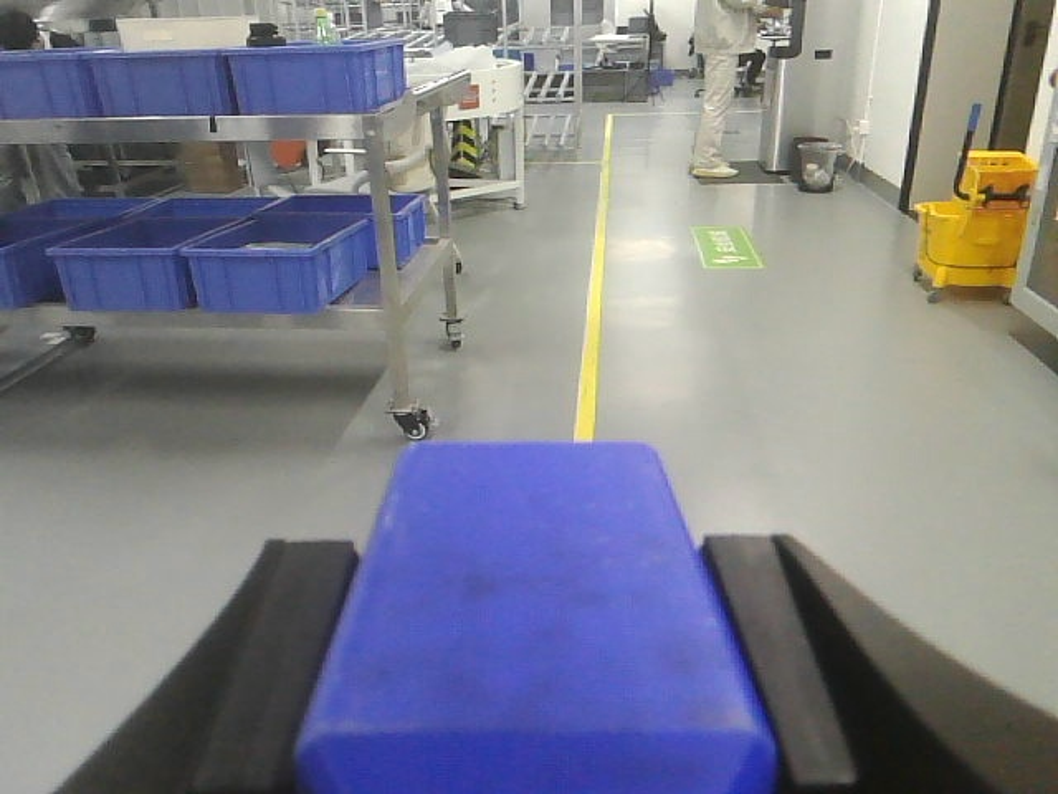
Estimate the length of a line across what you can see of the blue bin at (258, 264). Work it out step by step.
True size ≈ 45.3 cm
Endpoints: (190, 264), (366, 264)
Apparent size = 366 - 190 = 176 px
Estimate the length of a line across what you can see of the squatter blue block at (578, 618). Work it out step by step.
True size ≈ 4.1 cm
Endpoints: (341, 618), (726, 618)
Apparent size = 726 - 341 = 385 px
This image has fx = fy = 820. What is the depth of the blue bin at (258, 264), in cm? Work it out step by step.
Distance from the camera = focal length · true size / apparent size = 820 · 45.3 / 176 = 211.1 cm
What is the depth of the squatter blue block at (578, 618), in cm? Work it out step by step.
Distance from the camera = focal length · true size / apparent size = 820 · 4.1 / 385 = 8.7 cm
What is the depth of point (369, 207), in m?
2.46
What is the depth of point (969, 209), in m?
2.80
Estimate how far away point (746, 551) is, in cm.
10.1
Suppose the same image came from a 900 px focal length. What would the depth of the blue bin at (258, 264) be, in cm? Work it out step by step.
Distance from the camera = focal length · true size / apparent size = 900 · 45.3 / 176 = 231.6 cm
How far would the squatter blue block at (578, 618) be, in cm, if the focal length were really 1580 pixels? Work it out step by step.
Distance from the camera = focal length · true size / apparent size = 1580 · 4.1 / 385 = 16.8 cm
